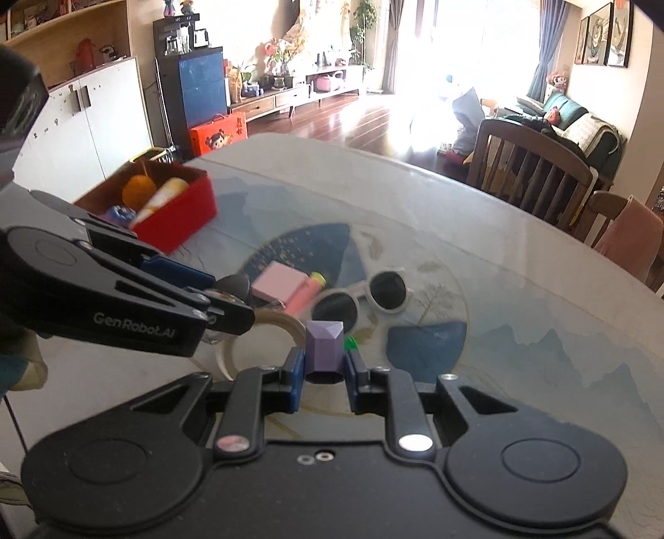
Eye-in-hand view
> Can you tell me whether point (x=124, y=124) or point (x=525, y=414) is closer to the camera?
point (x=525, y=414)
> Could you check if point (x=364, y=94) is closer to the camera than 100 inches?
no
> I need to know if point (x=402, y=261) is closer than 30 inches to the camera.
yes
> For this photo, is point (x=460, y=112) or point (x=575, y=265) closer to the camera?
point (x=575, y=265)
